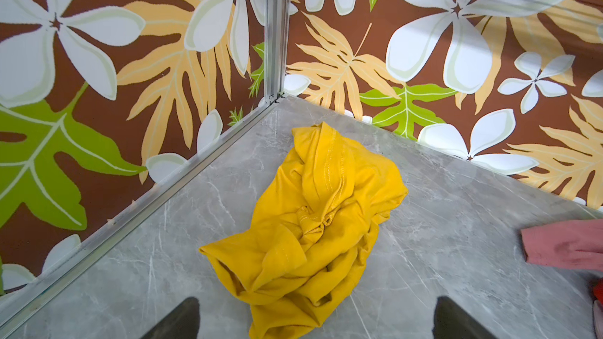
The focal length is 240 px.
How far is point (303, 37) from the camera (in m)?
0.515
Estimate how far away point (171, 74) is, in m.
0.327
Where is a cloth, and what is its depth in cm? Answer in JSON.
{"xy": [290, 265], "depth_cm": 20.5}
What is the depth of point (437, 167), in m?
0.458
